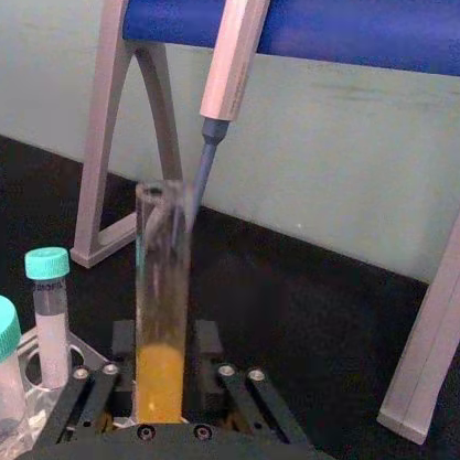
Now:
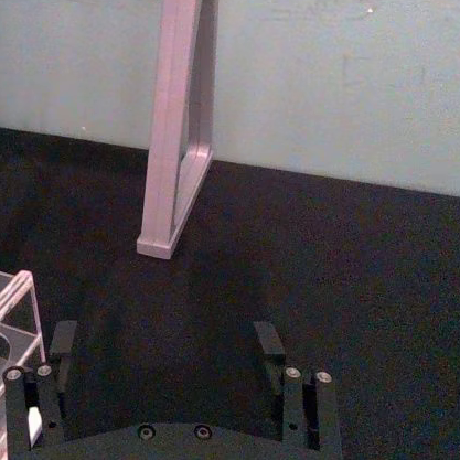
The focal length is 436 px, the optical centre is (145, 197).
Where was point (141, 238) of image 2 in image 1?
[385, 409]
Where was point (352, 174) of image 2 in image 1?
out of view
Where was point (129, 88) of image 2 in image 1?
[364, 197]
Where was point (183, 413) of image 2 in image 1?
out of view
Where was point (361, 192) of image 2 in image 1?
out of view
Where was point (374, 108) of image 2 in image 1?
out of view
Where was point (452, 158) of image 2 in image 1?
out of view
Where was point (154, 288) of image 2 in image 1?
out of view
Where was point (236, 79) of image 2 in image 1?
out of view
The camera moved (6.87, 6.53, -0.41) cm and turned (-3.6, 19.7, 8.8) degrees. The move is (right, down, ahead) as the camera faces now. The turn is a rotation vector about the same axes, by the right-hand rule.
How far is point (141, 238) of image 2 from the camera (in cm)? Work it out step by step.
Match in image 1: (385, 409)
Lens distortion: small
Corrected for the turn = (385, 409) rotated by (3.6, -19.7, -8.8) degrees = (235, 330)
Shift in x = 235 - 141 = 94 px
Pixels from centre = 235 - 145 = 90 px
Depth = (focal length * move right - pixels from centre * move ahead) / shift = (436 * 6.87 - 90 * (-0.41)) / 94 = (2995.32 - (-36.9)) / 94 = 3032.22 / 94 = 32.3 cm
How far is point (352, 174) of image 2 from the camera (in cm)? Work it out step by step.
Match in image 1: out of view, so can't triangulate
Estimated depth ~ 42.0 cm
